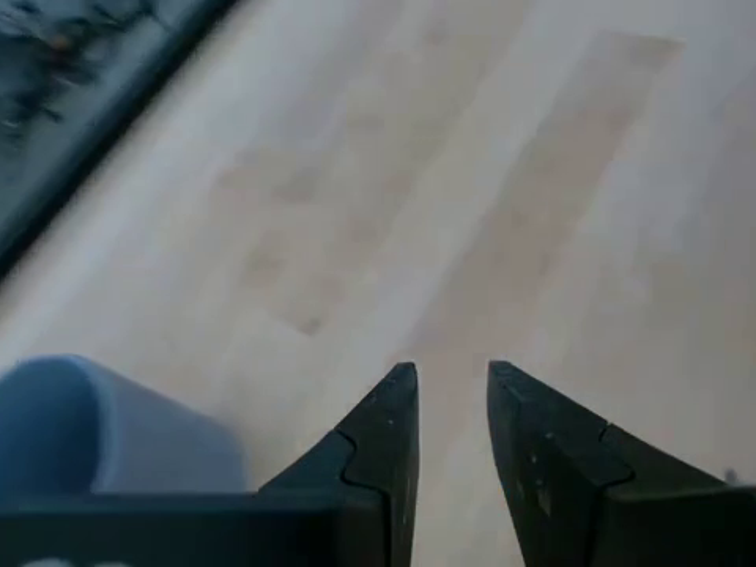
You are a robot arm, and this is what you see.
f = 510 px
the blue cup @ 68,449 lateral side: Left
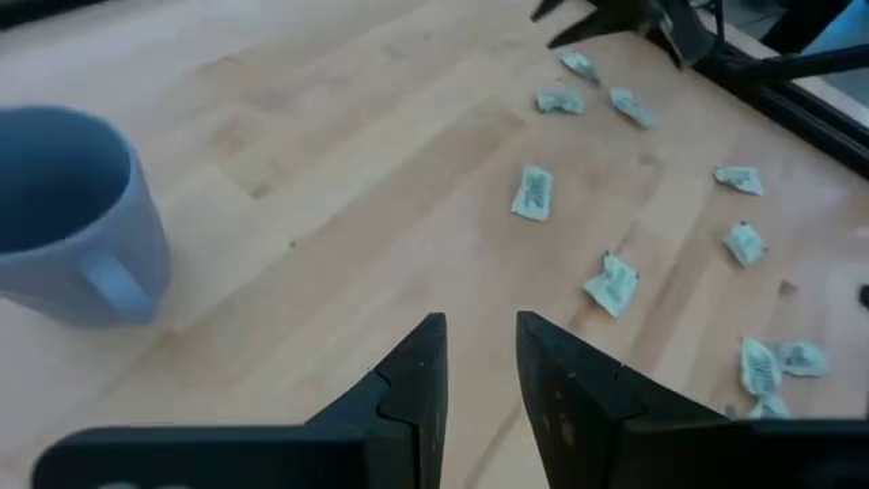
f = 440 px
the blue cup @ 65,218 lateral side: Left
